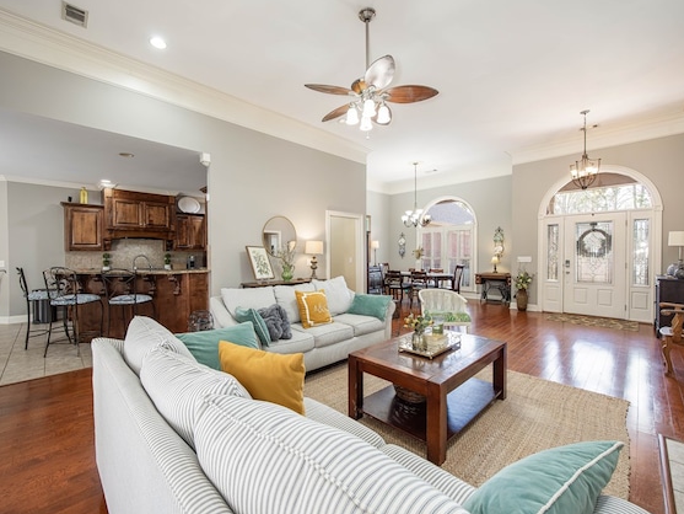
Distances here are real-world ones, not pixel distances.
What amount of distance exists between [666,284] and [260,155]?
6.16 meters

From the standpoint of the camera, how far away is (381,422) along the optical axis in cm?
235

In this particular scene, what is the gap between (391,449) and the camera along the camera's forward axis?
134cm

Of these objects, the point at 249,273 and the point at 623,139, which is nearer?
the point at 249,273

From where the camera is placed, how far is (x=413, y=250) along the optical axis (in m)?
9.55

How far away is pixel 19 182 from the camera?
557cm

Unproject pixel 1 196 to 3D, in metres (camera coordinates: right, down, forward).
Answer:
(-6.31, -1.13, 5.43)

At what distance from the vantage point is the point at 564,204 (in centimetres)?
666

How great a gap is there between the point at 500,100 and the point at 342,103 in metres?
2.22

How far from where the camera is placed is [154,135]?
3598 mm

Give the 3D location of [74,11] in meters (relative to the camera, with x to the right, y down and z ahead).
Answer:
(-2.36, -2.15, 2.61)

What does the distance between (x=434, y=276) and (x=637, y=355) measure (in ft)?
11.7

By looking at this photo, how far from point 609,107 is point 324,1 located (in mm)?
4690

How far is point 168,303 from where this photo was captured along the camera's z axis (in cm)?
441

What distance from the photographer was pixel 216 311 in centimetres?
305

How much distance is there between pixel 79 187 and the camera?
6.18 m

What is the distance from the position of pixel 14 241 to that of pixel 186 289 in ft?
13.8

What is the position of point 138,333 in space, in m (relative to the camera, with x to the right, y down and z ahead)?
(-1.05, 0.39, 1.54)

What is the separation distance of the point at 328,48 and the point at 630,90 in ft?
13.5

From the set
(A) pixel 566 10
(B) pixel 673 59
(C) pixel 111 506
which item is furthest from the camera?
(B) pixel 673 59

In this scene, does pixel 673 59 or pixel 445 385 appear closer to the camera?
pixel 445 385

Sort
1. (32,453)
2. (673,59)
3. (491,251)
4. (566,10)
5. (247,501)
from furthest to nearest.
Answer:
(491,251) → (673,59) → (566,10) → (32,453) → (247,501)

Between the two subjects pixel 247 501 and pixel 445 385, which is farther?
pixel 445 385
